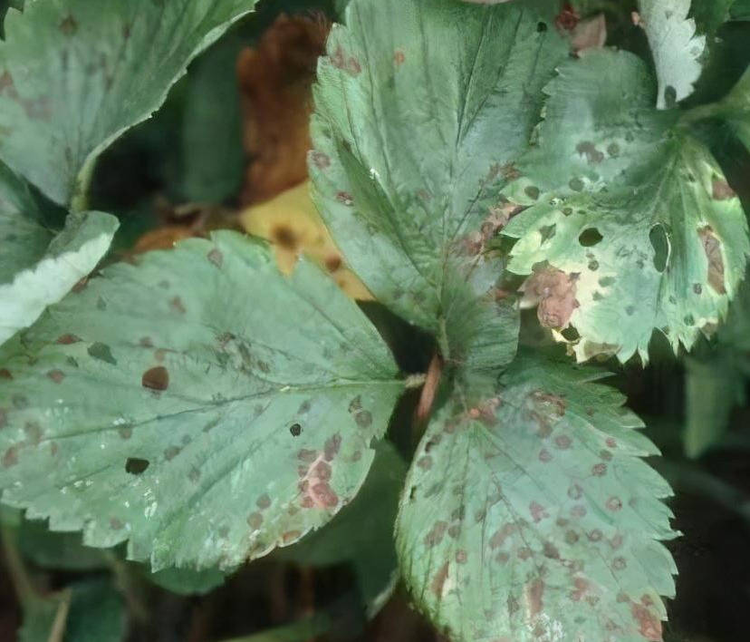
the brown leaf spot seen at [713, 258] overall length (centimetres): 1
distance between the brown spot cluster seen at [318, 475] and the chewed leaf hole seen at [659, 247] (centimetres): 7
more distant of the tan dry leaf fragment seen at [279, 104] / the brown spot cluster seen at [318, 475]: tan dry leaf fragment
